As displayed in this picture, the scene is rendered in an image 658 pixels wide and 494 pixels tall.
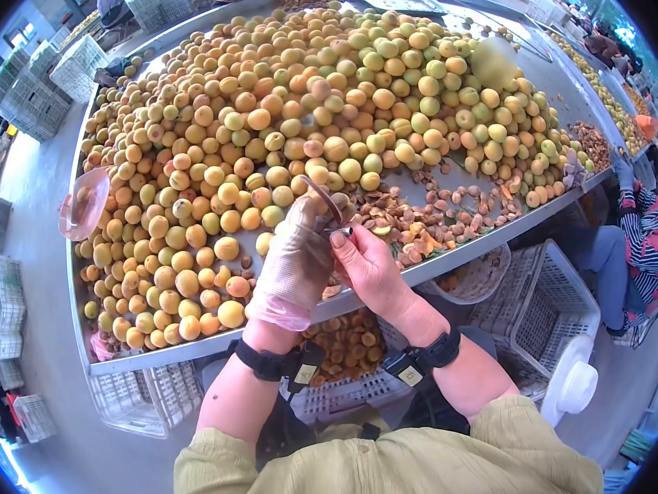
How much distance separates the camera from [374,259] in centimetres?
26.9

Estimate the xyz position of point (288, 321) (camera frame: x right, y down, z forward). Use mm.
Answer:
(-43, 79, 259)

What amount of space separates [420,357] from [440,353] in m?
0.03

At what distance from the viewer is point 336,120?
44.7cm

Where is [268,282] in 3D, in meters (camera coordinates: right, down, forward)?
(-0.064, 0.038, 0.263)

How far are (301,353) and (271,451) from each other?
199 mm

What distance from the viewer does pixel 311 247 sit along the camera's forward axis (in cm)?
29.5

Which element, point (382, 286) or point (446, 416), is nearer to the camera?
point (382, 286)

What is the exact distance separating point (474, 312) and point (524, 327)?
1.040ft

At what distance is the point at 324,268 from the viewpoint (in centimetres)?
30.1

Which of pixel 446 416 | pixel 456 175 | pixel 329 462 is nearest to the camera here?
pixel 329 462

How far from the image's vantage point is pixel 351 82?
1.462 ft

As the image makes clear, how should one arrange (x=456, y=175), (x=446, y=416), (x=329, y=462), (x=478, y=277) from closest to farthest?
1. (x=329, y=462)
2. (x=446, y=416)
3. (x=456, y=175)
4. (x=478, y=277)

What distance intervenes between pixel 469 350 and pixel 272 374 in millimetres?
238

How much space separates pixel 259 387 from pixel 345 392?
0.46 m

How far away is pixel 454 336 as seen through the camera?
0.27 m

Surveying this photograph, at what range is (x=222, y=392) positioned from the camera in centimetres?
23.7

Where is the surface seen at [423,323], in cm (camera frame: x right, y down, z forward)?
(10.7, 8.6, 26.3)

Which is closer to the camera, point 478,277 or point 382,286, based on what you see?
point 382,286

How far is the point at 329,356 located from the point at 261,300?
1.781 feet

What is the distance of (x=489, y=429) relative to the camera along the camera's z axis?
196 mm

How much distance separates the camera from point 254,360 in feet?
0.82

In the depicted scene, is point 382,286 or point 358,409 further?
point 358,409
